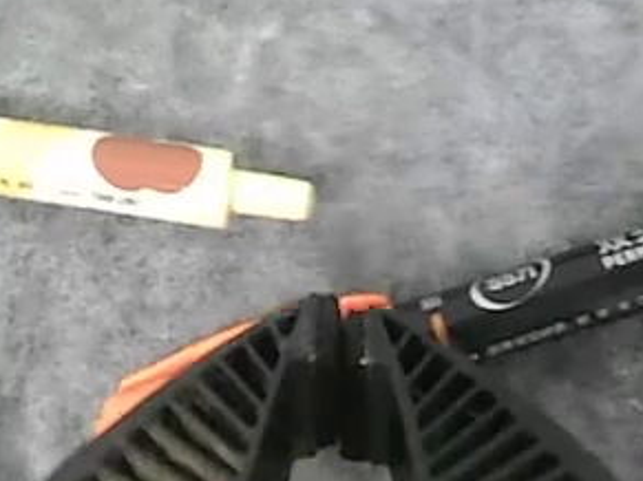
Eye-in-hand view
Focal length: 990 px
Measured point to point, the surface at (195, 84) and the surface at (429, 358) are fifty-eight millimetres apart.
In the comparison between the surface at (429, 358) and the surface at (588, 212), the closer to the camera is the surface at (429, 358).
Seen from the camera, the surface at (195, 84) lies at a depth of one hundred forty-eight millimetres.
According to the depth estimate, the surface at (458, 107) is one hundred forty-one millimetres from the camera.
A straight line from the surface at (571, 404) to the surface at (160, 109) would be seventy-two millimetres long.
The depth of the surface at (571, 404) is one hundred thirty-two millimetres.
